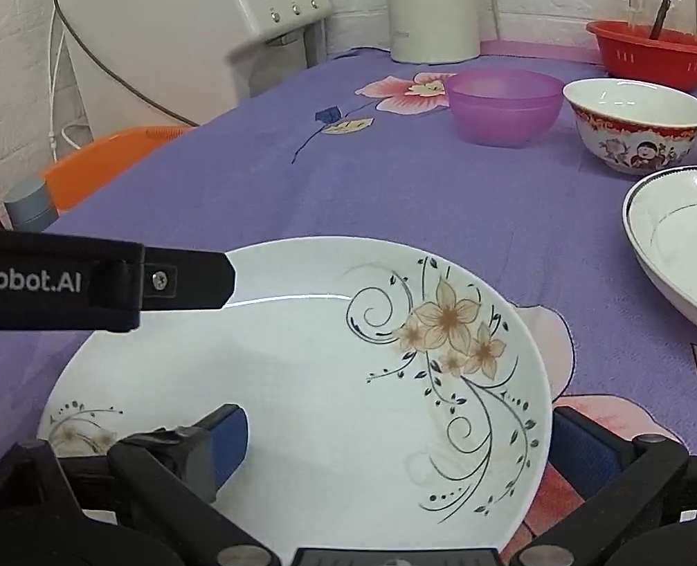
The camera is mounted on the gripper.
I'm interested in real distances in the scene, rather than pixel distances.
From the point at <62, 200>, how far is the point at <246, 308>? 69.2 centimetres
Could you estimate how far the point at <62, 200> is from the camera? 73.2 centimetres
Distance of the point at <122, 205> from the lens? 38.2 centimetres
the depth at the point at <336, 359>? 18.5 centimetres
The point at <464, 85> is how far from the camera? 41.2 centimetres
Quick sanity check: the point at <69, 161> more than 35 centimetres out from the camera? yep
